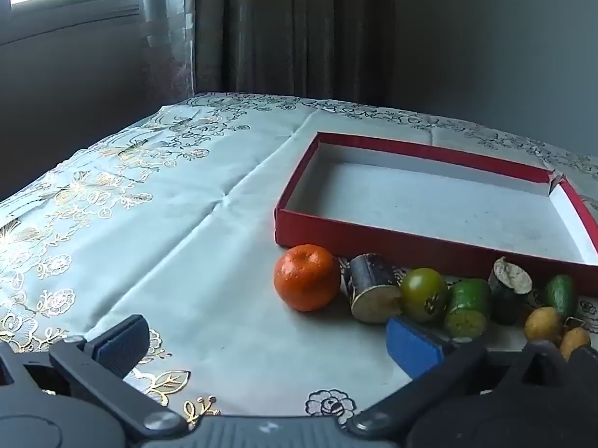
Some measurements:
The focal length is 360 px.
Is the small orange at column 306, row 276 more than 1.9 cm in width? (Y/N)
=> Y
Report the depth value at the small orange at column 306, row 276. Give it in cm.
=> 22.4 cm
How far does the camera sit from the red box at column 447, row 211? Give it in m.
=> 0.335 m
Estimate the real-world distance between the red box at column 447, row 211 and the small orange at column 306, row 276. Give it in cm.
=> 20.0 cm
